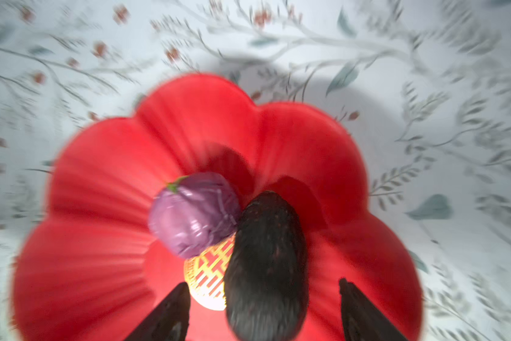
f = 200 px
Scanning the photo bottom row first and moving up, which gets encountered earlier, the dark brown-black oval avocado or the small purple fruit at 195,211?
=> the dark brown-black oval avocado
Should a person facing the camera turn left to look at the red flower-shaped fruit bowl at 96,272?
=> no
